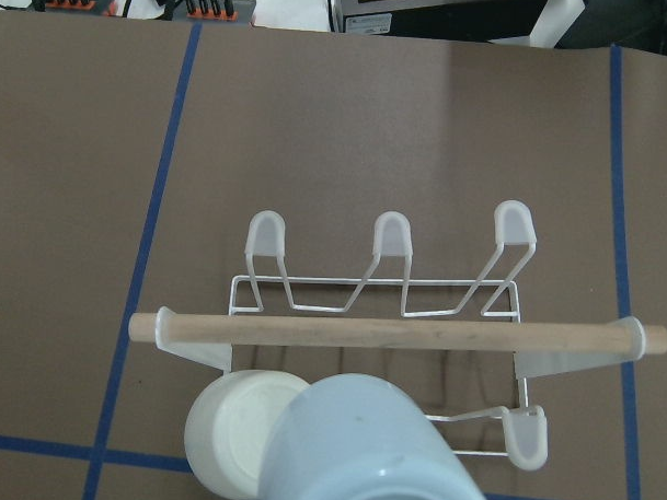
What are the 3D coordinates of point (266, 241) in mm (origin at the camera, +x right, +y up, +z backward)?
(-35, 5, -266)

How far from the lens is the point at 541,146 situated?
452 millimetres

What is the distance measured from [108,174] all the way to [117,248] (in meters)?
0.07

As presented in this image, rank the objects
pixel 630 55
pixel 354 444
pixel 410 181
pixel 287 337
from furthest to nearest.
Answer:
pixel 630 55 > pixel 410 181 > pixel 287 337 > pixel 354 444

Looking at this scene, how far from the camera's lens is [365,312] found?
41.0 centimetres

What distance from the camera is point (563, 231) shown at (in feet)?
1.41

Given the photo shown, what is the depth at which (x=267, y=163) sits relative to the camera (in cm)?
45.1

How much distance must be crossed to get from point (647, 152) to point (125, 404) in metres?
0.49

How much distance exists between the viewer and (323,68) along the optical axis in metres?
0.48

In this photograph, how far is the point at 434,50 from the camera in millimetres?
480

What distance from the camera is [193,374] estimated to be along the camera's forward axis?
1.309 ft

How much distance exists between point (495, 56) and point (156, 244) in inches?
14.00

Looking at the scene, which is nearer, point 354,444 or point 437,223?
point 354,444

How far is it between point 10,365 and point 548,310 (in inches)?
17.12

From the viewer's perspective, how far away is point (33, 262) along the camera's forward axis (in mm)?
427

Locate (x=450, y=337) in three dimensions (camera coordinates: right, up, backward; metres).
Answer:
(0.054, -0.040, -0.233)

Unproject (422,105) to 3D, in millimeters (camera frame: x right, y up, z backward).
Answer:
(81, 133, -465)

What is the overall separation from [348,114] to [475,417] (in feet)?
0.92

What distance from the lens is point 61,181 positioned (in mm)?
449

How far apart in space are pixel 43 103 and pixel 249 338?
37.8 centimetres

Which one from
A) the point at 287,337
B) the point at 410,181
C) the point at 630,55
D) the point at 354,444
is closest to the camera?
the point at 354,444

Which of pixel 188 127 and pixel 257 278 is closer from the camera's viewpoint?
pixel 257 278

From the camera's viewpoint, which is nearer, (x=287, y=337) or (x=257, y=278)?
(x=287, y=337)
